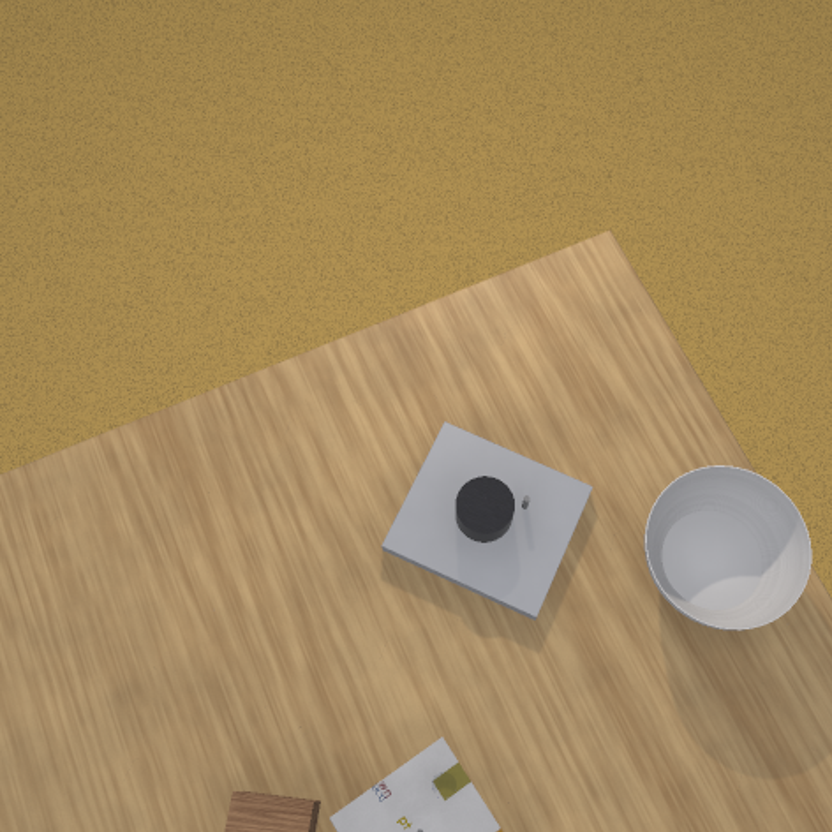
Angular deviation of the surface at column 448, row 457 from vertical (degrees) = 90
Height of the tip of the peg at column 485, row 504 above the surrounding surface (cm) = 2.9
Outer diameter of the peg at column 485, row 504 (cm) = 4.8
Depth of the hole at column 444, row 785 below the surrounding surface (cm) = 0.5
